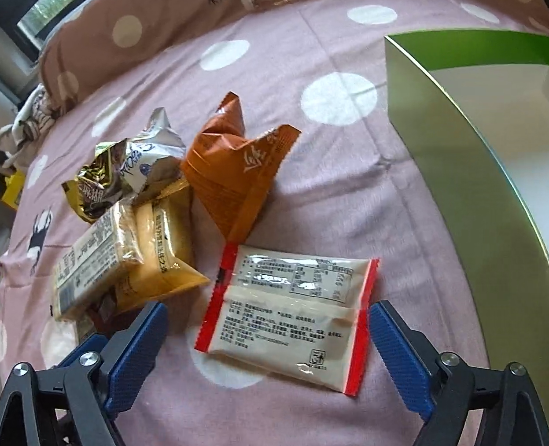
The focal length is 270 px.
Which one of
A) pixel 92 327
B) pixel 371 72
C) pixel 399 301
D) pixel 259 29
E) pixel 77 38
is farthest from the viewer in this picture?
pixel 77 38

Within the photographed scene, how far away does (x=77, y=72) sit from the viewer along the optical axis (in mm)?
418

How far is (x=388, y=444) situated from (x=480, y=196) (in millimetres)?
132

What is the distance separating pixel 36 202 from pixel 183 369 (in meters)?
0.388

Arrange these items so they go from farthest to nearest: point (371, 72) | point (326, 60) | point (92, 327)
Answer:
point (326, 60), point (371, 72), point (92, 327)

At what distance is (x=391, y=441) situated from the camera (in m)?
0.098

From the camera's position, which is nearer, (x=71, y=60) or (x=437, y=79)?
(x=437, y=79)

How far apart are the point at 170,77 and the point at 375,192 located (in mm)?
319

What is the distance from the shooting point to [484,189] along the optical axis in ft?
0.298

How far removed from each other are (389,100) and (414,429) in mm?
211

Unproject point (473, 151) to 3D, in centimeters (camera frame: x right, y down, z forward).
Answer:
(8.5, -3.1, 9.0)

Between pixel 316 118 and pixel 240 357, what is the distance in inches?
7.32

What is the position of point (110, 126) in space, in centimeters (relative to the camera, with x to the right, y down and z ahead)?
(-22.5, -13.5, 30.7)

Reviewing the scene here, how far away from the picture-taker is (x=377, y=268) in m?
0.145

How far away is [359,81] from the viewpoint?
0.217 m

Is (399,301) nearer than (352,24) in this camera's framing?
Yes

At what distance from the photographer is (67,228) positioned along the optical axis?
255 millimetres

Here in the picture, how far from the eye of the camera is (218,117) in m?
0.172

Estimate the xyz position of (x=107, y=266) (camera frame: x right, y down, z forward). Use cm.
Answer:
(-10.8, 2.8, 15.0)

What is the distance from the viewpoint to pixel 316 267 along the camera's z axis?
0.157 metres

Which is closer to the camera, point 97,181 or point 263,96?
point 97,181

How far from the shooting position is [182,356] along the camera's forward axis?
0.513 ft

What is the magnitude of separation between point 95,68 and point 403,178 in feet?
2.051
